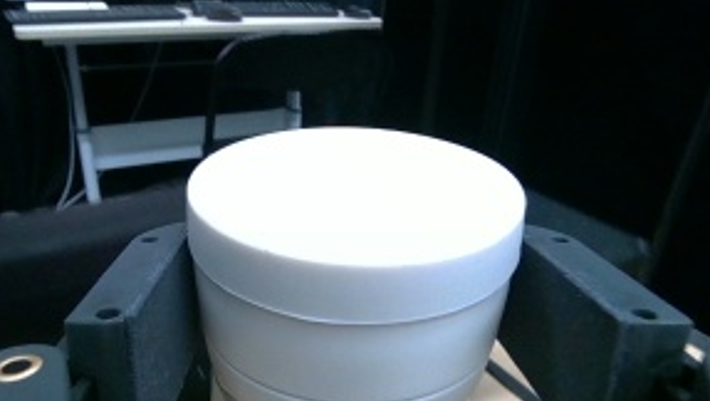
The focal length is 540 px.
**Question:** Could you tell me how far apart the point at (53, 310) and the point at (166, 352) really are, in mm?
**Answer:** I'd say 461 mm.

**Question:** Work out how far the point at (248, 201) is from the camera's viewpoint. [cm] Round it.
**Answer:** Estimated at 8 cm.

